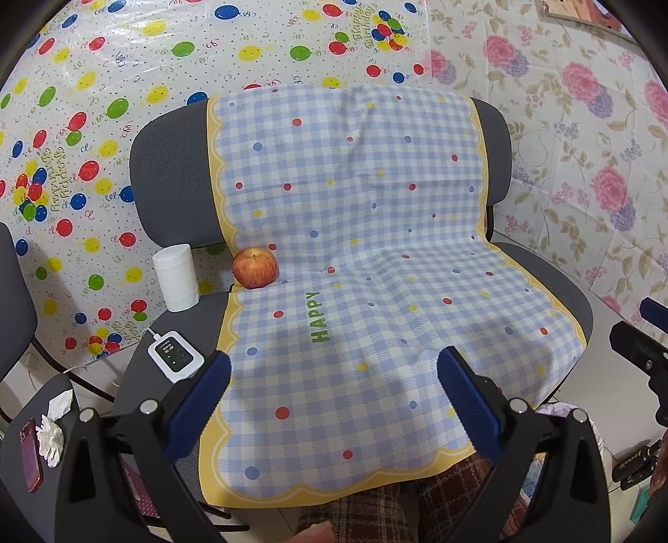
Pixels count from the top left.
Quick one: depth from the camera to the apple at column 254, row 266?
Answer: Roughly 42.6 cm from the viewpoint.
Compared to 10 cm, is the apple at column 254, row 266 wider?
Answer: No.
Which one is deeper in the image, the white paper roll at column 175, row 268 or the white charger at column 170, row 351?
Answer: That's the white paper roll.
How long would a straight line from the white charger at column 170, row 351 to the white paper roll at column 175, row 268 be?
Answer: Around 14.3 cm, point to point.
